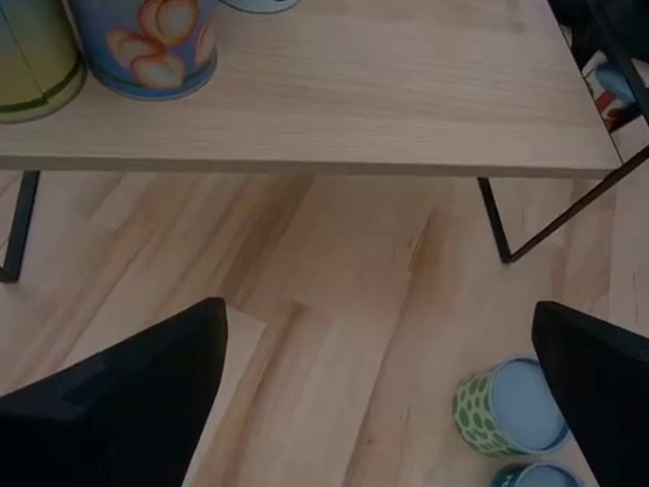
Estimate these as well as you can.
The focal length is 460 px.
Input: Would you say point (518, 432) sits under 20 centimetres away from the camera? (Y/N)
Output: N.
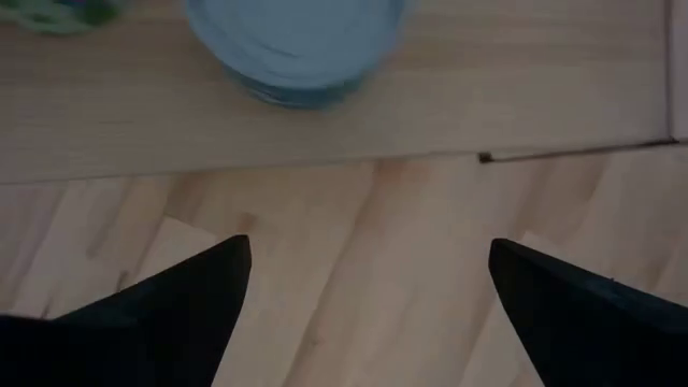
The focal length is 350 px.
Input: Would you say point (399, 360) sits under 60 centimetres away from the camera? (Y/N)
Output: Y.
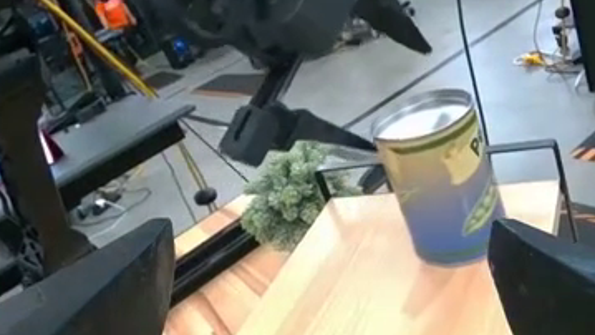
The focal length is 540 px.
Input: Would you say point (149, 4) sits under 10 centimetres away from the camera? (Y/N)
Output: N.
